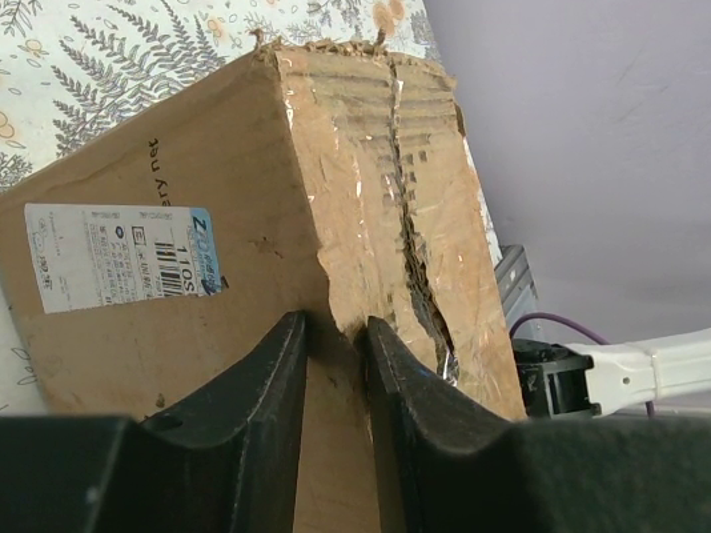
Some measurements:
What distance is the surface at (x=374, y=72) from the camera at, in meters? 0.17 m
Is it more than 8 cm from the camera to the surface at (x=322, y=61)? yes
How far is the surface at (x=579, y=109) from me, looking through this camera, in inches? 26 in
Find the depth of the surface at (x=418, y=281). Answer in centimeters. 17 cm
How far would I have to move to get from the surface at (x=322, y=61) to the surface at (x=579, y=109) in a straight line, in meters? 0.61 m
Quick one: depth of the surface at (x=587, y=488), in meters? 0.03 m
